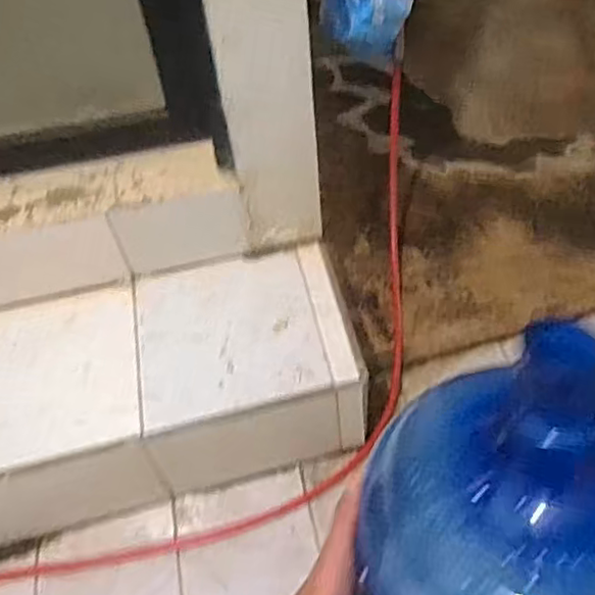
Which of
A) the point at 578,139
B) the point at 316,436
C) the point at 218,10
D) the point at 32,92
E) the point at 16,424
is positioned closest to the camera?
the point at 218,10

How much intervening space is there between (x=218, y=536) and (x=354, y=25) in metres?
1.145

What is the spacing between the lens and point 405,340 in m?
1.712

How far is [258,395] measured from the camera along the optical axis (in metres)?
1.384

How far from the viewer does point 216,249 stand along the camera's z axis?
5.100 feet

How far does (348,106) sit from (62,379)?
4.406 ft

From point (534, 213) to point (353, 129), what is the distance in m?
0.693

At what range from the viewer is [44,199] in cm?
140.4

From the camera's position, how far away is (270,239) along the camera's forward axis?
5.081ft

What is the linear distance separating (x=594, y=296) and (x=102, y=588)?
1413 mm

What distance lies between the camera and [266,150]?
4.361ft

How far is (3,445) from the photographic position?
1363mm

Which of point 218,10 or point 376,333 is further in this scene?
point 376,333

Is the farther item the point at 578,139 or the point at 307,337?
the point at 578,139

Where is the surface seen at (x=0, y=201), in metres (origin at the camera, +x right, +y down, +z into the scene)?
(-0.637, -0.215, 1.401)

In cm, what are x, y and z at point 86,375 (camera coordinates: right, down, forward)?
(-44.7, 15.5, 143.1)

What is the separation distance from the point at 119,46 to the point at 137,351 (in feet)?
2.750

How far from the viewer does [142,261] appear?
1.545 meters

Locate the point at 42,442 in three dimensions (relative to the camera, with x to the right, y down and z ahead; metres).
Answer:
(-0.506, 0.278, 1.365)

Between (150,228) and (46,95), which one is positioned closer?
(150,228)

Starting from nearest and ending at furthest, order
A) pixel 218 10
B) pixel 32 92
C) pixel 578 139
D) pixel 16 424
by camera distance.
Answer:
pixel 218 10 → pixel 16 424 → pixel 32 92 → pixel 578 139

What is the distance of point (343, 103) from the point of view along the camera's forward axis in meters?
2.215

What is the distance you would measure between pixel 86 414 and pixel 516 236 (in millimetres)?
1212
